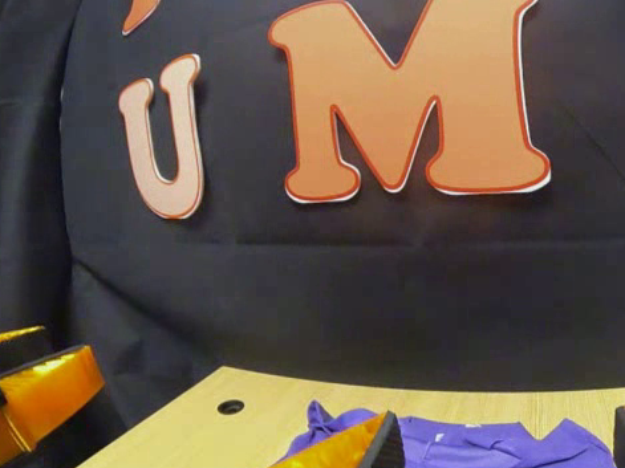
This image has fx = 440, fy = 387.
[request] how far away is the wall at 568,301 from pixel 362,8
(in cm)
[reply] Somewhere around 51.8 centimeters.
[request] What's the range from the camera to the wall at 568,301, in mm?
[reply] Maybe 492 millimeters.
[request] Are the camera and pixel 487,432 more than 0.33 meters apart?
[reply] Yep
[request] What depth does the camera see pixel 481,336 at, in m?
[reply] 0.582 meters from the camera.
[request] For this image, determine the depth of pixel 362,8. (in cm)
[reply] About 46.3 centimeters.
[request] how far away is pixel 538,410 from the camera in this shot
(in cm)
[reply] Approximately 54.1 centimeters.
